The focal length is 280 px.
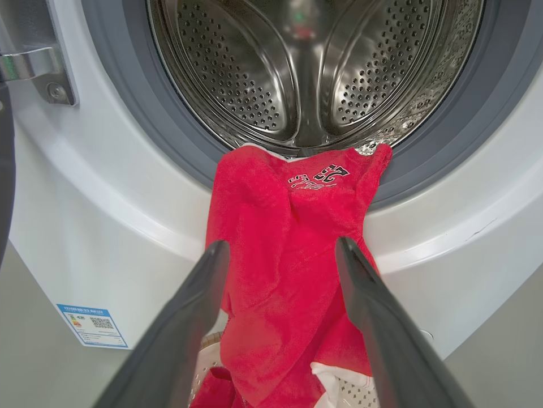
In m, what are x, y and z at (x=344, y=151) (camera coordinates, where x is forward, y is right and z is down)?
(0.328, 0.087, -0.064)

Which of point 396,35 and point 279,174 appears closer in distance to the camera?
point 279,174

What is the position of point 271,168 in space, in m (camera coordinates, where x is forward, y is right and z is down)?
(0.264, 0.000, -0.034)

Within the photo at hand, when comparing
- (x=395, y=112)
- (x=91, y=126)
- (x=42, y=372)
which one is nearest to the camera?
(x=91, y=126)

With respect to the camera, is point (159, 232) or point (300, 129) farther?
point (300, 129)

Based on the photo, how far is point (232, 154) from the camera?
0.823ft

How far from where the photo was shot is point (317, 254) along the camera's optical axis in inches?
10.68

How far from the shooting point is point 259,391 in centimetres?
27.5

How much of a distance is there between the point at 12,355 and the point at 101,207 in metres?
0.364

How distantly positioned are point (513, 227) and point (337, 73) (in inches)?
15.21

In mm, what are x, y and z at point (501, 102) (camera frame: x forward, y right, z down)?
(201, 180, -80)

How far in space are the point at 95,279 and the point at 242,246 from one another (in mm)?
188

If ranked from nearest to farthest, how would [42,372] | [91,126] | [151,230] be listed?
1. [91,126]
2. [151,230]
3. [42,372]

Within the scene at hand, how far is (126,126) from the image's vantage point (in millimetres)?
224

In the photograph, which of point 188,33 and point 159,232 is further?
point 188,33

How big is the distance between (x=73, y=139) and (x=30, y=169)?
0.149ft

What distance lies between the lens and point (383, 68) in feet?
1.653

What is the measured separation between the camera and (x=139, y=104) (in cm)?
21.3

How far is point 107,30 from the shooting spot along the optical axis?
18.3cm

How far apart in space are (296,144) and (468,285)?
39.8cm

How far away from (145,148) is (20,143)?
0.093 m

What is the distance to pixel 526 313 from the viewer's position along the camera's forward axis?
1.808 ft

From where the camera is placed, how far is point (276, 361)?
27.7 cm
